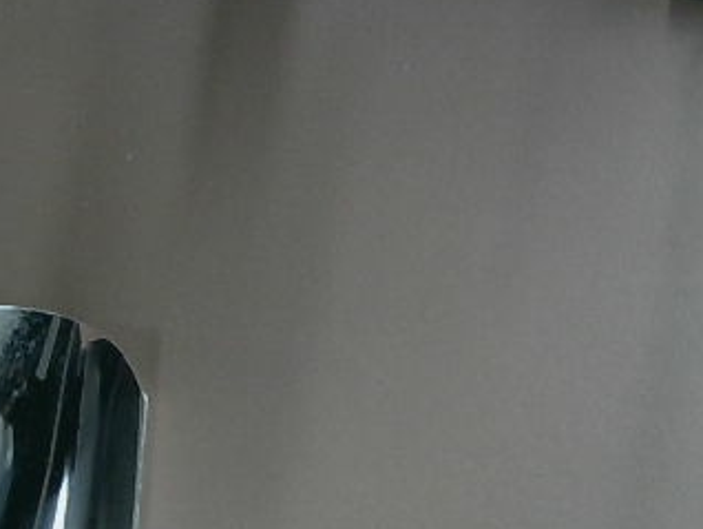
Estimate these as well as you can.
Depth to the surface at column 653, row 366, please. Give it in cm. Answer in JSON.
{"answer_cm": 32.6}
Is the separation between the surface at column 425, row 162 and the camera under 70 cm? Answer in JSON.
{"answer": true}
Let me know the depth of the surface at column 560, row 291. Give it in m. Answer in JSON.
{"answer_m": 0.322}
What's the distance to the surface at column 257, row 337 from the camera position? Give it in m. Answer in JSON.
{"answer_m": 0.311}
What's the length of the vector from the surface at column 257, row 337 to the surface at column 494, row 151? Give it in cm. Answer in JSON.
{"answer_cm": 9.3}
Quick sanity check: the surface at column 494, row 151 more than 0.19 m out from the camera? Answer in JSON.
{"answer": true}
